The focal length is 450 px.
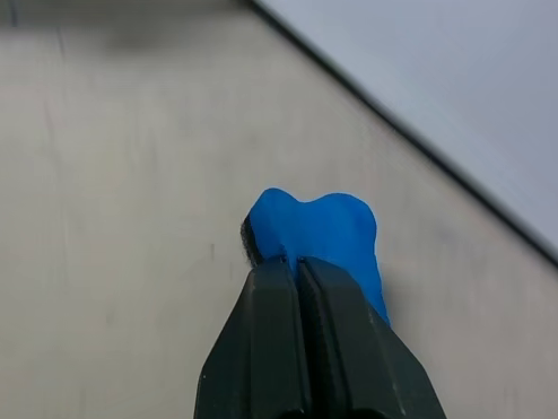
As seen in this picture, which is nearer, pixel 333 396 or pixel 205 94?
pixel 333 396

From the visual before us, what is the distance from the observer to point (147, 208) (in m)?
0.153

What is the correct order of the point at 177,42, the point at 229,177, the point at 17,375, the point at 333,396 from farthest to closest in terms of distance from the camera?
the point at 177,42 → the point at 229,177 → the point at 17,375 → the point at 333,396

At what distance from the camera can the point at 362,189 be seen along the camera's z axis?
0.182m

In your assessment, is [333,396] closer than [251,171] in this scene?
Yes

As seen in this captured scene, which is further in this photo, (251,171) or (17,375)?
(251,171)

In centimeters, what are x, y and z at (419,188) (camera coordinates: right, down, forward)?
(5.7, -0.9, 18.8)

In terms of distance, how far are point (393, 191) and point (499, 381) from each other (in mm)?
78

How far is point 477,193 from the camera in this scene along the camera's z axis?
18.9 cm

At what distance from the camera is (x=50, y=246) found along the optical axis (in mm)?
136

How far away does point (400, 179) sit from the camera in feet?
0.623

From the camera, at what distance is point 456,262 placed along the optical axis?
0.543 feet

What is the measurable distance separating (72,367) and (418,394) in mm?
91

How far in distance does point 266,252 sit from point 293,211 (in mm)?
16

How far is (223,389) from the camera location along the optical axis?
0.062m

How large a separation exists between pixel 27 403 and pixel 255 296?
0.075m

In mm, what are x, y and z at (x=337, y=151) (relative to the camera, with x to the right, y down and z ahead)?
(25, -24, 194)

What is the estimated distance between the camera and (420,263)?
16.2 centimetres

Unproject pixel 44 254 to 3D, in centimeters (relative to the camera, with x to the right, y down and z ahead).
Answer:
(-7.4, 1.4, 13.4)

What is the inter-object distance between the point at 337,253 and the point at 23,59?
17.3cm

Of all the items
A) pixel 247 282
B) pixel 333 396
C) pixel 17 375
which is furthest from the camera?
pixel 17 375

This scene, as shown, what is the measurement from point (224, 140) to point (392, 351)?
0.133 meters

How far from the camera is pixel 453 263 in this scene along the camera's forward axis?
165 mm
